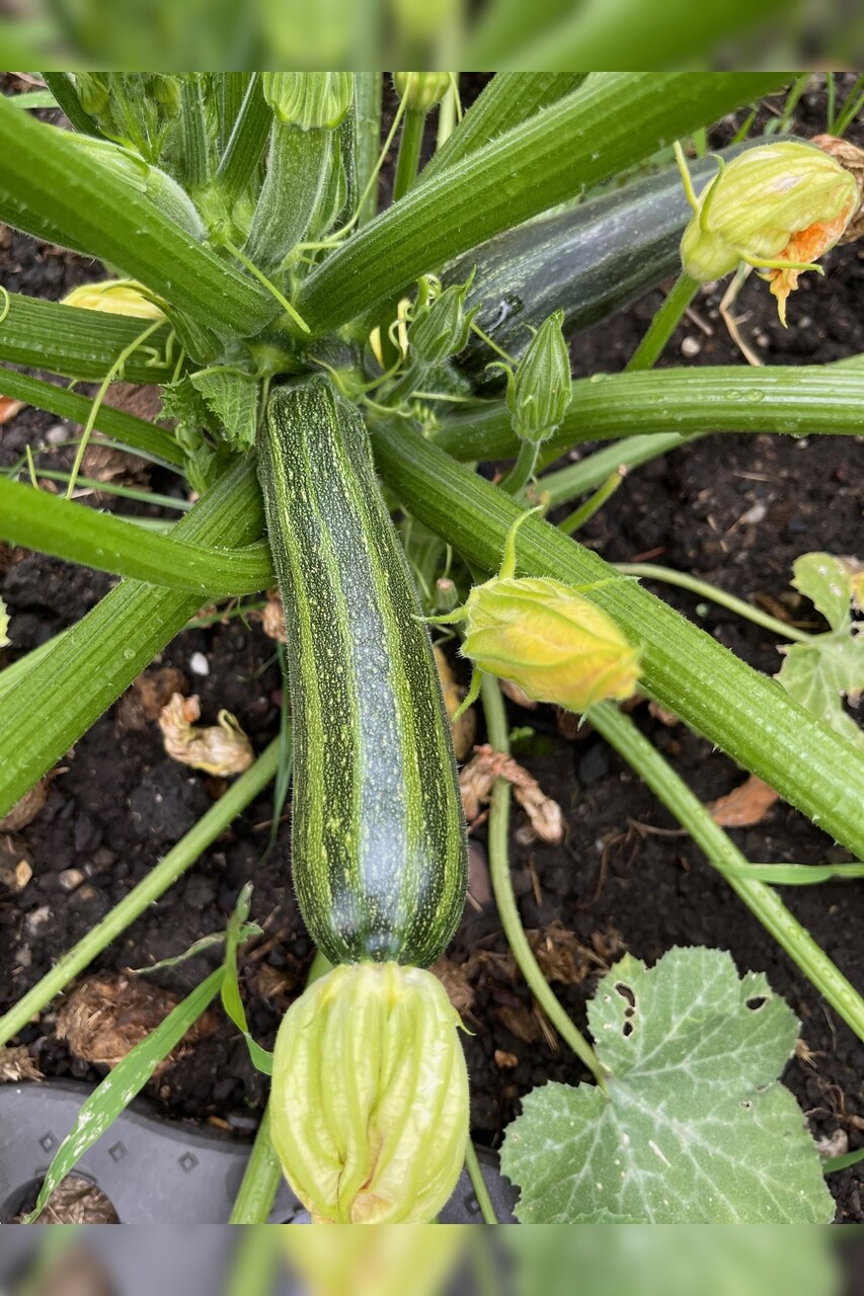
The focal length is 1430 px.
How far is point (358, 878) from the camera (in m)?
0.424
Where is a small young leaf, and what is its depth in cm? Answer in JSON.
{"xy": [675, 1107], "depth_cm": 51.8}
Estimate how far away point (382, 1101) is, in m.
0.389
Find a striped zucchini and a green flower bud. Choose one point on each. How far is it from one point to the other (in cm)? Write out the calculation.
Striped zucchini: at (359, 699), depth ≈ 44.2 cm
Green flower bud: at (371, 1096), depth ≈ 38.9 cm
Offset across the image ≈ 10.7 cm
Depth offset = 44.2 − 38.9 = 5.3 cm
Straight-line distance = √(offset across the image² + depth offset²) = √(10.7² + 5.3²) = 11.9 cm
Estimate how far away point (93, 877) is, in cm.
59.7
